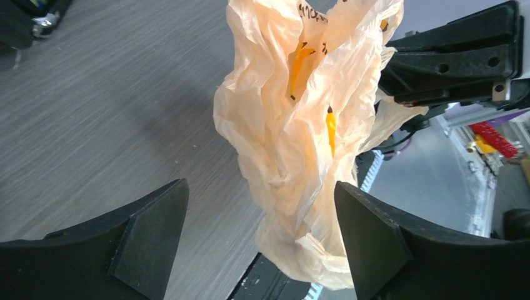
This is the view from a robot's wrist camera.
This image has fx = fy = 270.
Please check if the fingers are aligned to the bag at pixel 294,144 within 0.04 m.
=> yep
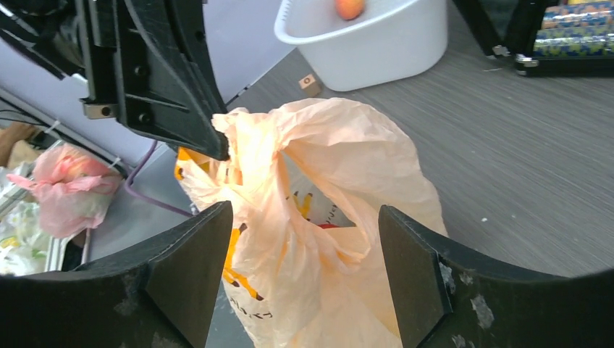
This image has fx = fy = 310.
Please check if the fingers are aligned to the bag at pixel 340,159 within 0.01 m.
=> nope
